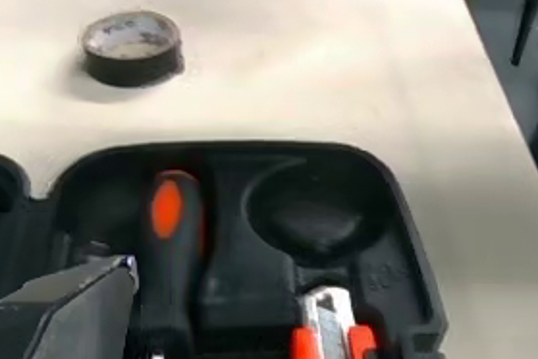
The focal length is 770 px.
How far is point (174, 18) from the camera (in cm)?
43.0
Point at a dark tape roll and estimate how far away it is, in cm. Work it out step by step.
Pixel: (130, 49)
Edges: (82, 55), (180, 43)
Span in the image = √((180 − 82)² + (55 − 43)²) = 99 px
True span ≈ 5.0 cm
Depth = focal length × true span / span in the image = 770 × 5.0 / 99 = 38.9 cm
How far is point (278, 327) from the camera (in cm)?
26.7
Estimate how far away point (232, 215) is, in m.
0.301
